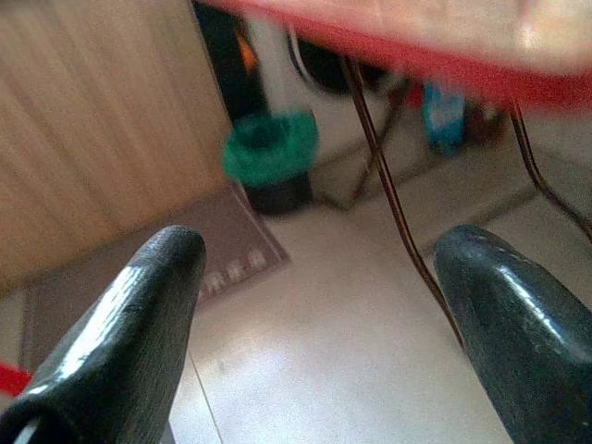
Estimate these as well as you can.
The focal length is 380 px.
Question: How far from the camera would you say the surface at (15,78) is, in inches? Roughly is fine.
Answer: 37

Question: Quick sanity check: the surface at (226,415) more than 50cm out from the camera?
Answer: yes

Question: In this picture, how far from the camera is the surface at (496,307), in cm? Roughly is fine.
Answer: 7

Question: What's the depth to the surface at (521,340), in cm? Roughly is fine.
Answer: 7

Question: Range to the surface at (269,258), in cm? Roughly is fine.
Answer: 109

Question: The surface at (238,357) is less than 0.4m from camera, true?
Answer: no

